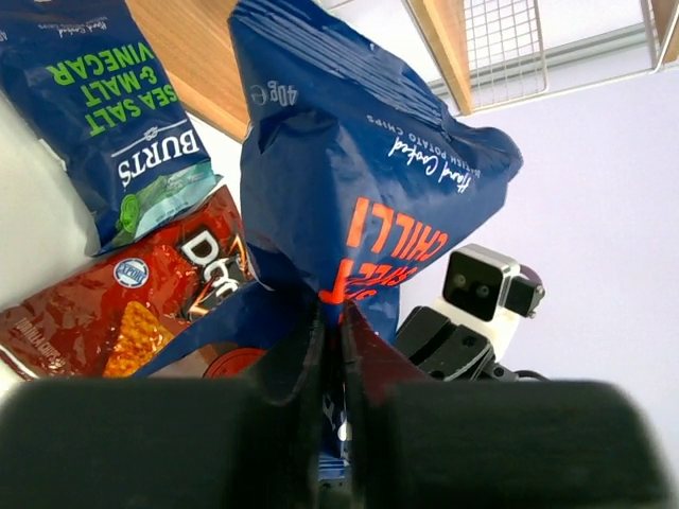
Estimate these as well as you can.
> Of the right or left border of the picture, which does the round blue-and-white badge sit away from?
Right.
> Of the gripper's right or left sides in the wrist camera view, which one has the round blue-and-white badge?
Left.
